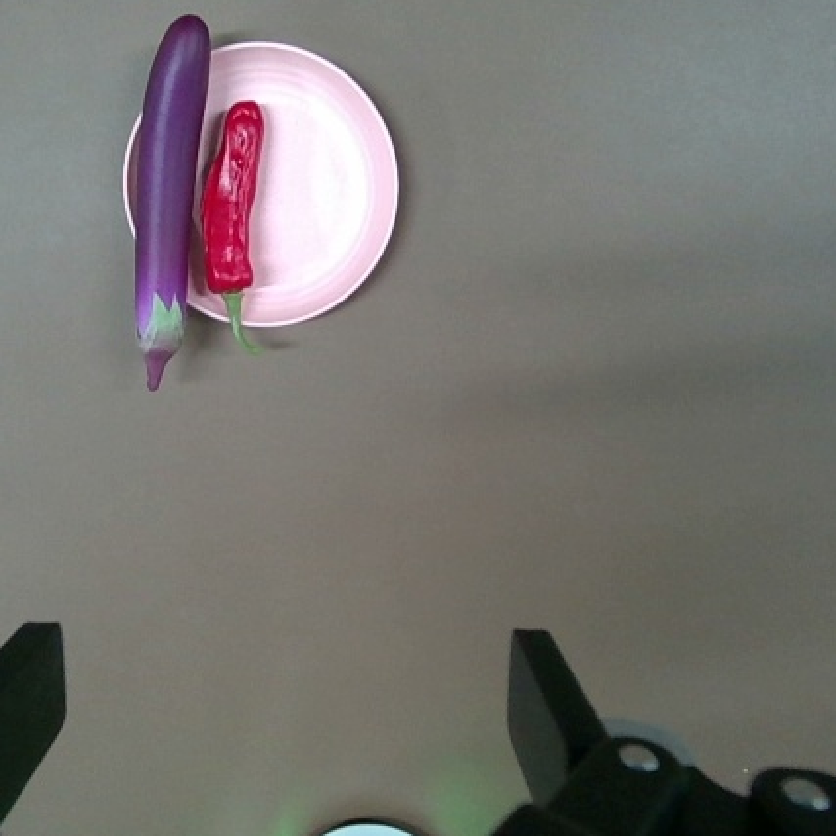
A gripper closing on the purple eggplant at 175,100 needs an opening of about 4 centimetres.
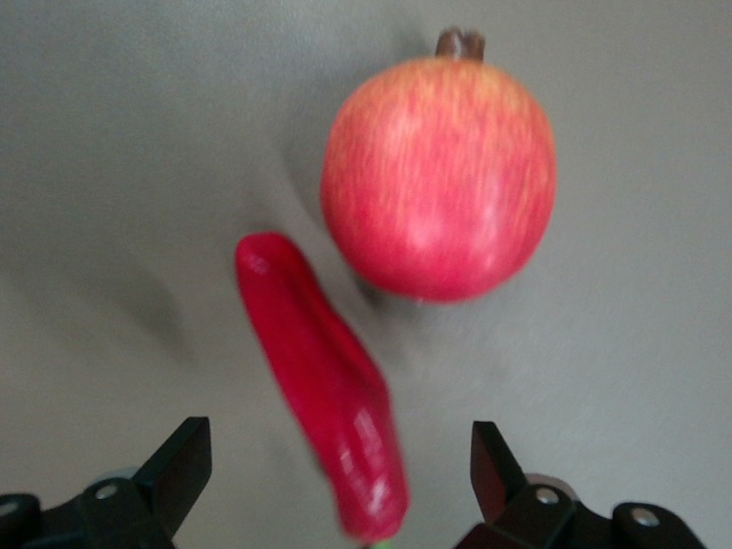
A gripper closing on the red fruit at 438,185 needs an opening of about 7 centimetres.
